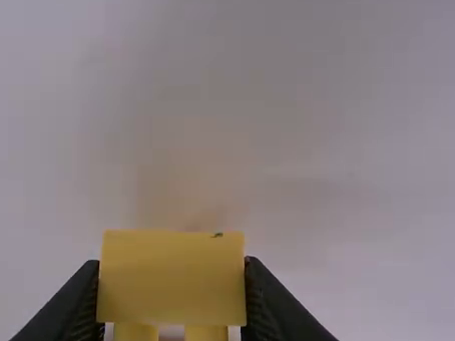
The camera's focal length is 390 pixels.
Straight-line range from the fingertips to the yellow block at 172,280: 0.9 centimeters.
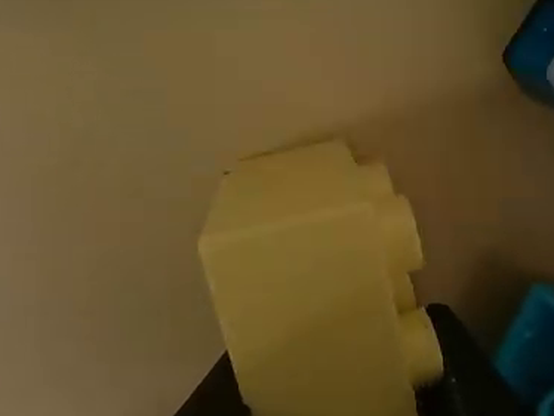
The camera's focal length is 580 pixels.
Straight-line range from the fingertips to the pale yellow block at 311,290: 3.5 centimeters.
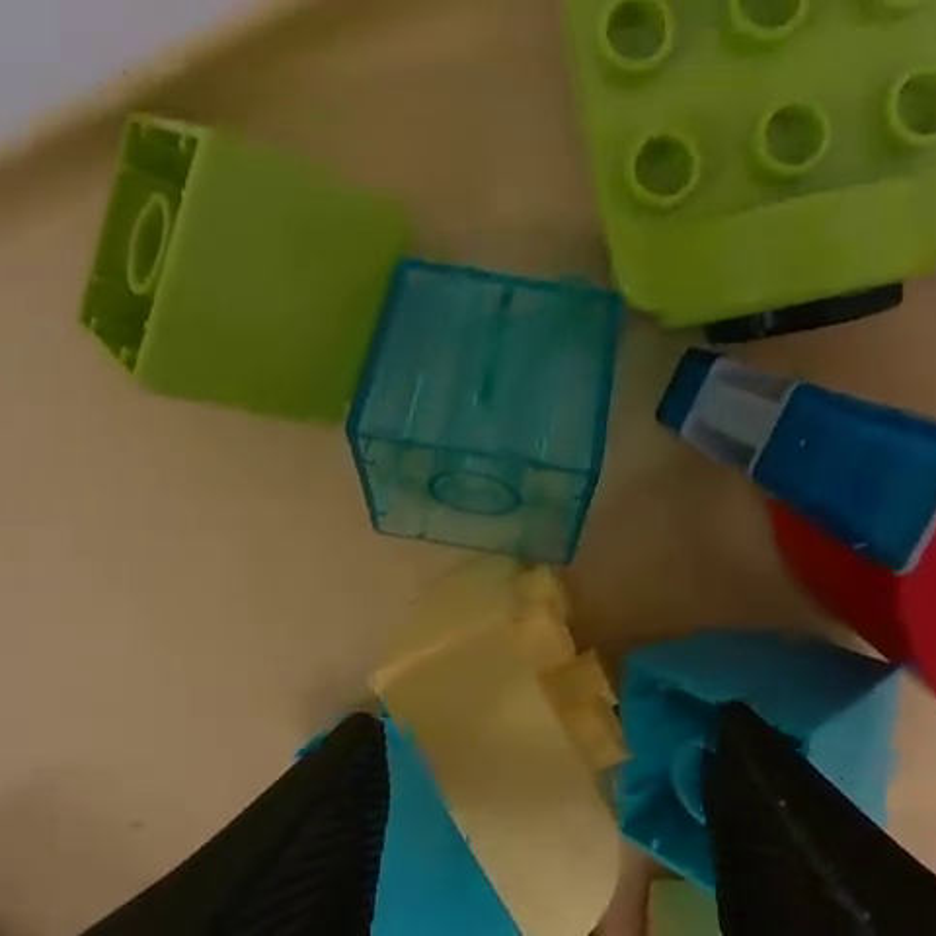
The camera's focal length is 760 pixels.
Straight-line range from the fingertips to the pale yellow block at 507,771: 1.0 centimeters.
